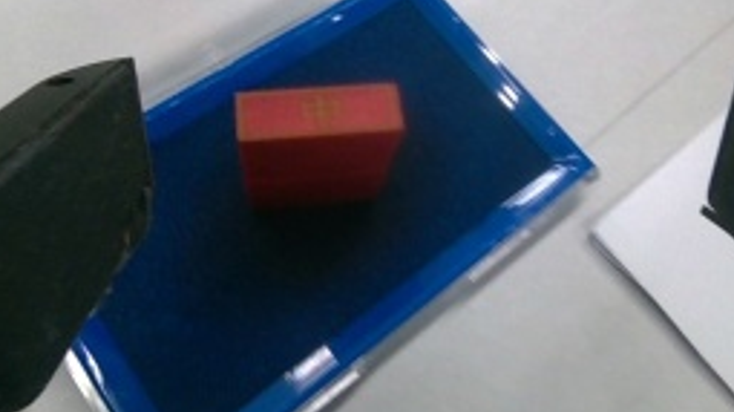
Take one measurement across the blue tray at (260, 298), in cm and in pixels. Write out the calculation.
Physical size ≈ 13.2 cm
Opposite edges: (87, 375), (485, 47)
Size in pixels = √((485 - 87)² + (375 - 47)²) = 516 px
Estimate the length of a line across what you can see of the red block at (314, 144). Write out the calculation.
Physical size ≈ 3.3 cm
Opposite edges: (241, 150), (402, 139)
Size in pixels = √((402 - 241)² + (150 - 139)²) = 161 px
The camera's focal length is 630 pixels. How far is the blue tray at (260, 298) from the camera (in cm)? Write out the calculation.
Depth = focal length · physical size / size in pixels = 630 · 13.2 / 516 = 16.1 cm
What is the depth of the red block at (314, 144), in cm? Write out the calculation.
Depth = focal length · physical size / size in pixels = 630 · 3.3 / 161 = 12.9 cm
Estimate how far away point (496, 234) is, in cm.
16.2
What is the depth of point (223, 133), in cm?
16.4
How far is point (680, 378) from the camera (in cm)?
16.8
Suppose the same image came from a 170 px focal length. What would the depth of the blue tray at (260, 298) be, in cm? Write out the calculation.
Depth = focal length · physical size / size in pixels = 170 · 13.2 / 516 = 4.3 cm
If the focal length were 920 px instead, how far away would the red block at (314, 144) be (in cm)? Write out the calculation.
Depth = focal length · physical size / size in pixels = 920 · 3.3 / 161 = 18.9 cm
